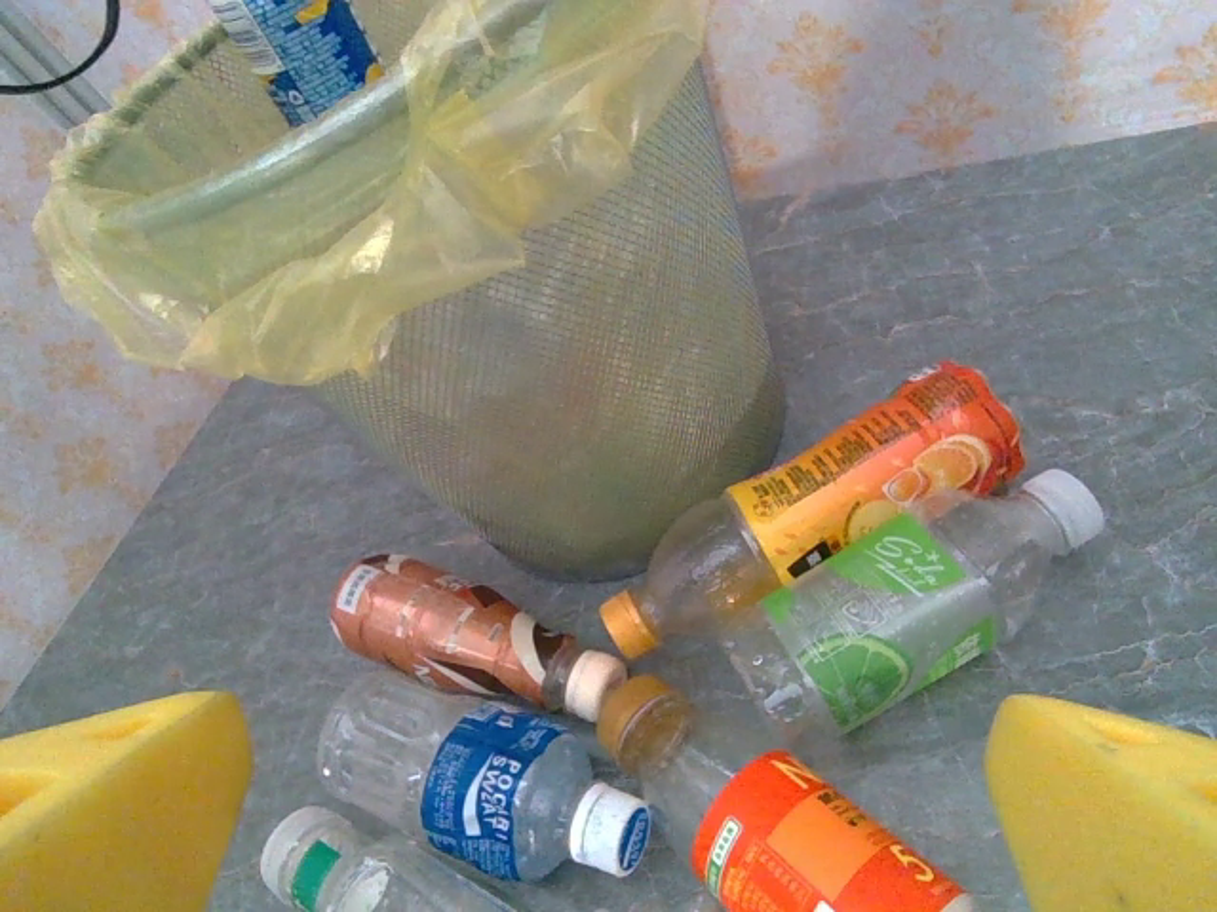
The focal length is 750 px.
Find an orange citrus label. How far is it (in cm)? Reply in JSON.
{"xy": [944, 436], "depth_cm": 32.2}
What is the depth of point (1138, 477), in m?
0.334
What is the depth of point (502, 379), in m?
0.288
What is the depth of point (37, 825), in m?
0.062
